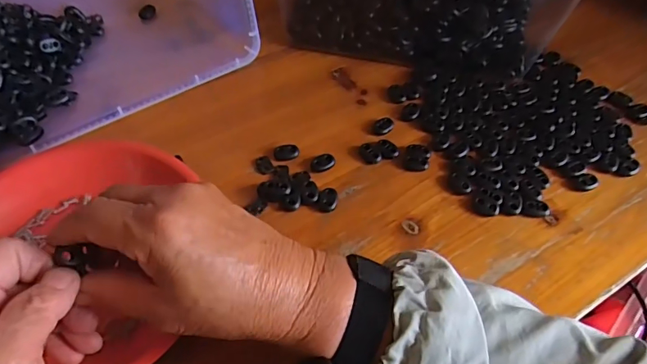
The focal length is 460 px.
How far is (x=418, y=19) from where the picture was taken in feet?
1.568

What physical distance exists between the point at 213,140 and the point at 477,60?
0.897ft

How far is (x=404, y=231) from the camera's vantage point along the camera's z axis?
0.365 meters

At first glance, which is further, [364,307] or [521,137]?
[521,137]

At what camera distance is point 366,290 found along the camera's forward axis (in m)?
0.249

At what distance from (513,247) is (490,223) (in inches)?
1.00

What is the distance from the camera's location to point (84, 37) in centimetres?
47.0

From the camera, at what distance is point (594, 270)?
0.354 metres

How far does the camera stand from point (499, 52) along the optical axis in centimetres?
47.7

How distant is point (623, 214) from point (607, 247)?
4.0cm

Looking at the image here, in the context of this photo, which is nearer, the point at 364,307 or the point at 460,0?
the point at 364,307

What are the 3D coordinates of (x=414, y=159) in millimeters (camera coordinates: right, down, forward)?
(80, -20, 400)

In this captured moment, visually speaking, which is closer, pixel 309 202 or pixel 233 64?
pixel 309 202

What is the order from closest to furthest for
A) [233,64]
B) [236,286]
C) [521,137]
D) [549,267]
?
[236,286], [549,267], [521,137], [233,64]

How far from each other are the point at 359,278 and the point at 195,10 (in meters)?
0.385

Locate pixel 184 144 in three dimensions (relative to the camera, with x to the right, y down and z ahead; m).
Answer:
(-0.123, -0.033, 0.406)

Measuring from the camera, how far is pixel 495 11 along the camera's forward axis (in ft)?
1.604

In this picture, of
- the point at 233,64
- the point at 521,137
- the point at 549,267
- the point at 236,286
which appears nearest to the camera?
the point at 236,286

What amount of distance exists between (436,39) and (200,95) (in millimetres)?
244

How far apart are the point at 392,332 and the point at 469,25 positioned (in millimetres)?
352

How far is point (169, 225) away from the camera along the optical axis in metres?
0.212

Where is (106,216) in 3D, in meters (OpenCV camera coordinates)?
(-0.105, 0.016, 0.221)

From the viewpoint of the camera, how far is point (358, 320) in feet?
0.792
